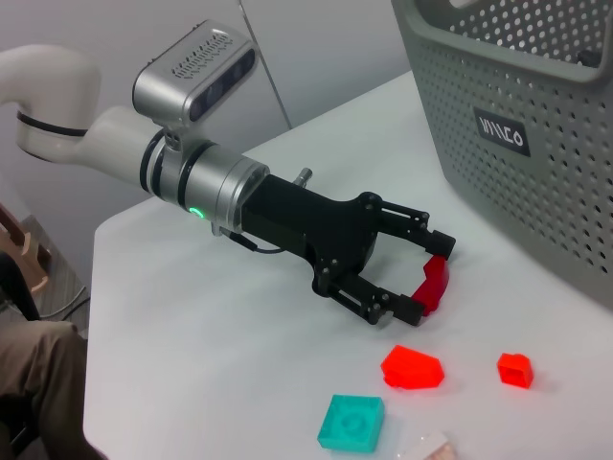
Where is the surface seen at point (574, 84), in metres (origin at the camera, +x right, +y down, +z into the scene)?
(0.122, -0.069, 0.273)

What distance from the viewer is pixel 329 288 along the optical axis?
406 millimetres

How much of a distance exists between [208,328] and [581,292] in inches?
11.44

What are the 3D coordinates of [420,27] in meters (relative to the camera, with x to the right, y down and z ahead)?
(0.074, -0.141, 0.401)

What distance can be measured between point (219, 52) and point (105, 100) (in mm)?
500

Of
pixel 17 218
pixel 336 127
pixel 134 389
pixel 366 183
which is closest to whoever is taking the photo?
pixel 134 389

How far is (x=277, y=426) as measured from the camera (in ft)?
1.241

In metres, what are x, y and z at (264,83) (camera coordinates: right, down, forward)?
(-0.069, -0.216, 0.843)

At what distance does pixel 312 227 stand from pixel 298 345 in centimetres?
9.3

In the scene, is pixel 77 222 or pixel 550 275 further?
pixel 77 222

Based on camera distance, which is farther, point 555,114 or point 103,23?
point 103,23

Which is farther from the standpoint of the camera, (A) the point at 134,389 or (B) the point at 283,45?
(B) the point at 283,45

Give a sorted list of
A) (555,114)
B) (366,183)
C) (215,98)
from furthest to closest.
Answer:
(366,183)
(215,98)
(555,114)

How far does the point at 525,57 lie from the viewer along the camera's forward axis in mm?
301

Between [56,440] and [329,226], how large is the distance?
0.933 metres

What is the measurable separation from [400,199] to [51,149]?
0.301 metres

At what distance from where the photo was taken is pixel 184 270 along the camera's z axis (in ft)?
1.939

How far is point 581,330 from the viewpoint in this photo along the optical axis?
352 mm

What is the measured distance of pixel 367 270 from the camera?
1.570ft

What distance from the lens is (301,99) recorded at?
86.6 cm

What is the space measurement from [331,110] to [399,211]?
0.398m

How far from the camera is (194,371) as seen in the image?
454 mm

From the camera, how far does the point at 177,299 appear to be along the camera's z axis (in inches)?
21.68
